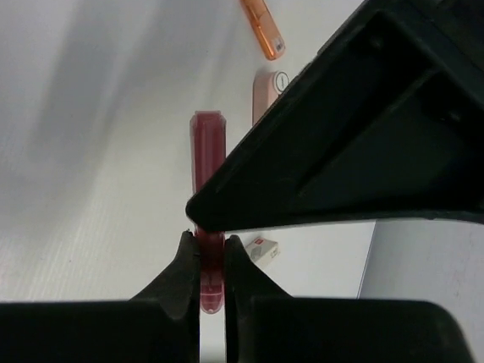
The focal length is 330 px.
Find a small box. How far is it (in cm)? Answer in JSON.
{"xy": [262, 250], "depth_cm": 37.1}
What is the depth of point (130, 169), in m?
0.283
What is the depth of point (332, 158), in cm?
9.3
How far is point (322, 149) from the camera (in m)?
0.092
